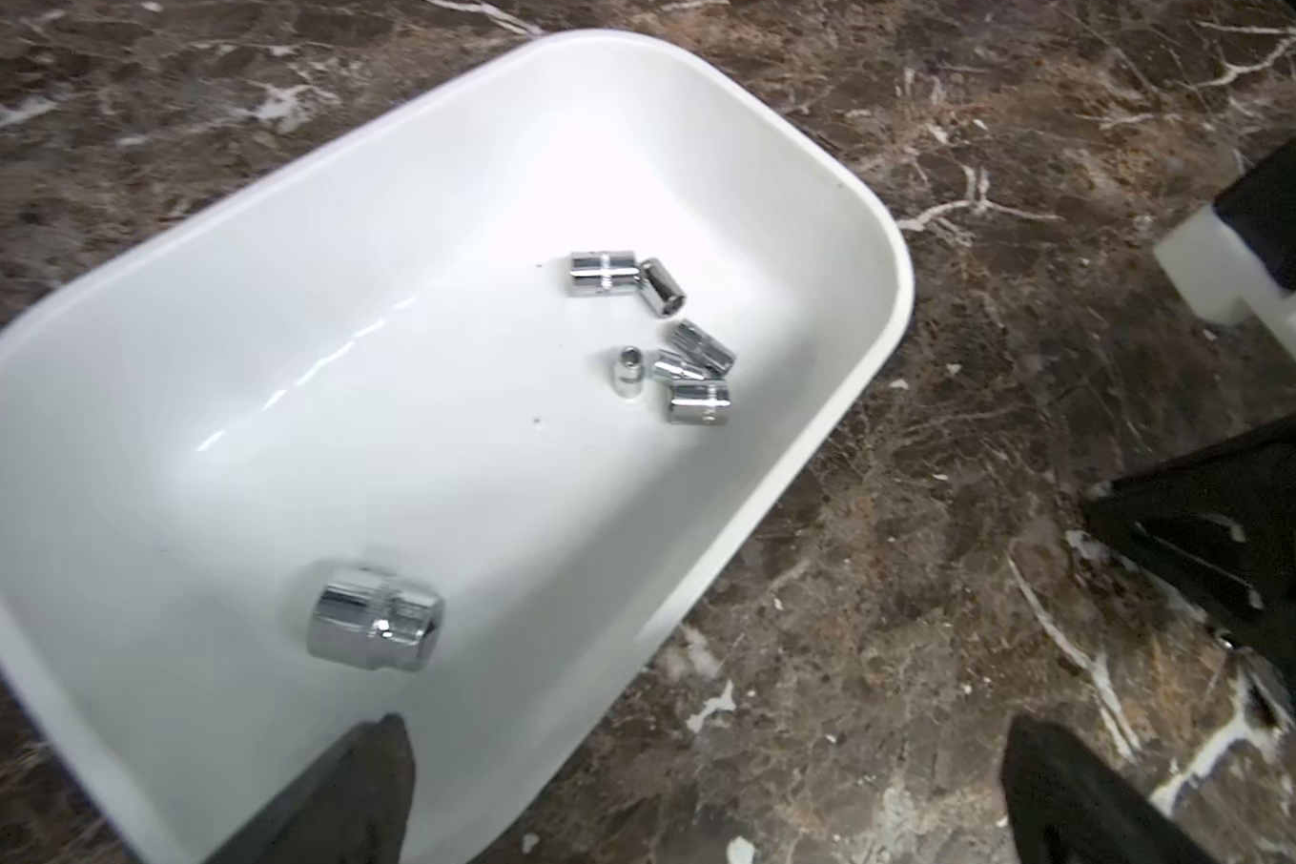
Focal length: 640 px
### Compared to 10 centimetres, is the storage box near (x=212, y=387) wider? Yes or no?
yes

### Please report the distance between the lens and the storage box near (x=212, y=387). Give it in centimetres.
Roughly 19.9 centimetres from the viewpoint.

